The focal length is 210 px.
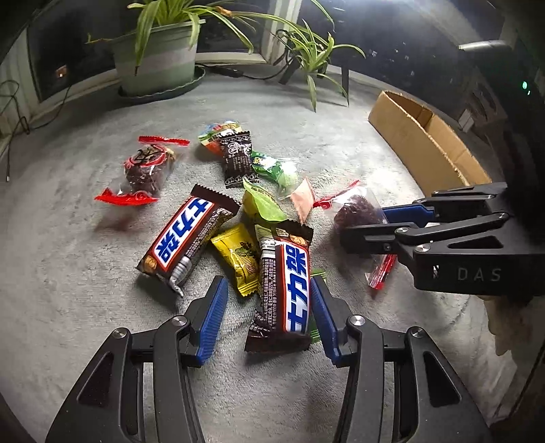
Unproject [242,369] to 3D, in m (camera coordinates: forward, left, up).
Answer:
(0.102, 0.015, -0.084)

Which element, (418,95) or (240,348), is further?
(418,95)

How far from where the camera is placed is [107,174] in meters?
0.157

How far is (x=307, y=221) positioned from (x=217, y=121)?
6.18 inches

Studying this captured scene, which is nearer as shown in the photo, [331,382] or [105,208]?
[331,382]

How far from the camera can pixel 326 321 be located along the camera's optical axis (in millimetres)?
82

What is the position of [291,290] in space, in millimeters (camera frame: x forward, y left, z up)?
(111, -12, -35)

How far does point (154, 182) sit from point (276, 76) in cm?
32.7

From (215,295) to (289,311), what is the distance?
0.129 ft

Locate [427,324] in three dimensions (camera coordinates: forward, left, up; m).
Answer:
(0.129, -0.139, -0.085)

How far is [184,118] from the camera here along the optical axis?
214 mm

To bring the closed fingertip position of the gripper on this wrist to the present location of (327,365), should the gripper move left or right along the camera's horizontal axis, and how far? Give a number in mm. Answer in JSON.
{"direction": "right", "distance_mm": 37}

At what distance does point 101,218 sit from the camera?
0.438ft

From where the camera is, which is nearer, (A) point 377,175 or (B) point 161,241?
(B) point 161,241

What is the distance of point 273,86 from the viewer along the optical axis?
0.297 metres

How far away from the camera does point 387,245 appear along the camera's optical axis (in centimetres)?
10.7

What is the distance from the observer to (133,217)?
140 millimetres

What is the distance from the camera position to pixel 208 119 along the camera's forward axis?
0.712 feet

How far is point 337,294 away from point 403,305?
0.209ft

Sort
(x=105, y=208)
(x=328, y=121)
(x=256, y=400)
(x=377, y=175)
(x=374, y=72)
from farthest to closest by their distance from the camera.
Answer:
(x=374, y=72)
(x=328, y=121)
(x=377, y=175)
(x=105, y=208)
(x=256, y=400)

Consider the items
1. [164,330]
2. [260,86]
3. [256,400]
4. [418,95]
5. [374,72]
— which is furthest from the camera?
[418,95]

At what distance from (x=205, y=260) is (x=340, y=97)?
0.366 m

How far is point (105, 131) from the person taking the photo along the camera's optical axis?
191 mm

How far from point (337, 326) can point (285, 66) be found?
1.267 feet

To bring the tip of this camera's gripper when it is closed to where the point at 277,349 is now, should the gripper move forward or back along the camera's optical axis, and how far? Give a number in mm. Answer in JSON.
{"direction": "back", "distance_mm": 29}

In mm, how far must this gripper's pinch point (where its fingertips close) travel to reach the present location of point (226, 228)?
47

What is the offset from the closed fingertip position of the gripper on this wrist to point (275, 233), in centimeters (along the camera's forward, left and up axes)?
(0.0, -0.5, 3.0)
